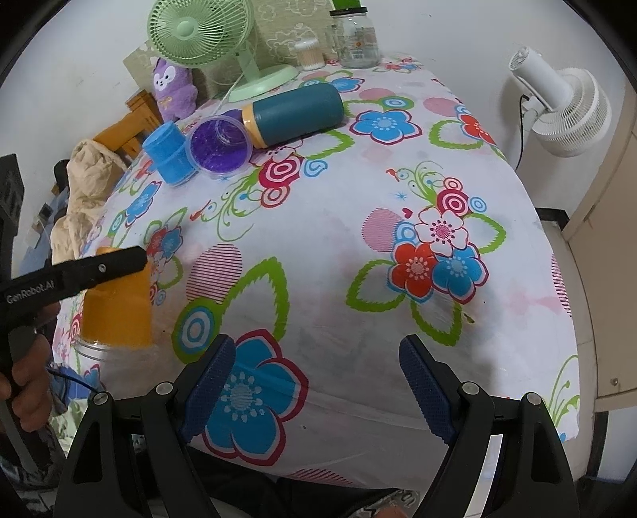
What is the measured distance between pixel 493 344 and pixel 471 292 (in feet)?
0.120

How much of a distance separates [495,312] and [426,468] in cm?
10.2

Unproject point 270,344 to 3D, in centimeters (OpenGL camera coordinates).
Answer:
(-2.9, -4.7, -15.2)

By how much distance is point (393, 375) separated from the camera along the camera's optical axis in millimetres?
125

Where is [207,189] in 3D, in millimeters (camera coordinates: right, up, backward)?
(-127, 98, -256)

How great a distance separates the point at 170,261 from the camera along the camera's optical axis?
21.7 centimetres

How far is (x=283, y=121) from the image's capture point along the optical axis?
0.224 m

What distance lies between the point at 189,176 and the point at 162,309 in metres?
0.184

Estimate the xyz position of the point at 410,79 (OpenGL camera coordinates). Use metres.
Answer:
(0.157, 0.324, -0.293)

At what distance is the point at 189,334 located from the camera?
17.1 cm

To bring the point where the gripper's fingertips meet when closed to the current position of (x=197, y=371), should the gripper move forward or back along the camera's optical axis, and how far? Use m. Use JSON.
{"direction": "back", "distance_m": 0.050}

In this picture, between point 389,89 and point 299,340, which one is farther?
point 389,89

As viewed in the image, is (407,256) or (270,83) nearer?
(407,256)

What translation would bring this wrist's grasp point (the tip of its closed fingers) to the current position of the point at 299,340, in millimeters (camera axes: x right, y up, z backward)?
(-12, -5, -20)

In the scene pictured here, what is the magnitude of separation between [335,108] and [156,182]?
305 millimetres

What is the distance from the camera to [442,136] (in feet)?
0.672

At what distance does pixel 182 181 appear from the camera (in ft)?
0.908

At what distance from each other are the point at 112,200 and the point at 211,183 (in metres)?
0.348

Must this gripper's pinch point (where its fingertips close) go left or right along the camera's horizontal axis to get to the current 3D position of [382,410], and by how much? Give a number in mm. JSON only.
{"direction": "right", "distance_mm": 35}

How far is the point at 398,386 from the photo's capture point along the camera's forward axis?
0.121 metres

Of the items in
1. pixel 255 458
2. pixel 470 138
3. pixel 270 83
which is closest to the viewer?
pixel 255 458

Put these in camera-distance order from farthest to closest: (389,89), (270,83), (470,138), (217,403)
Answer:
(270,83) → (389,89) → (470,138) → (217,403)

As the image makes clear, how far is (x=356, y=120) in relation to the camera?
9.81 inches

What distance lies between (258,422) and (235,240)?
146mm

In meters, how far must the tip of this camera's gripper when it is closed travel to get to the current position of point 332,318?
0.024

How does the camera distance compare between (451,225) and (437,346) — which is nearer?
(437,346)

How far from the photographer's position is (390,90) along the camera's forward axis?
27.8 cm
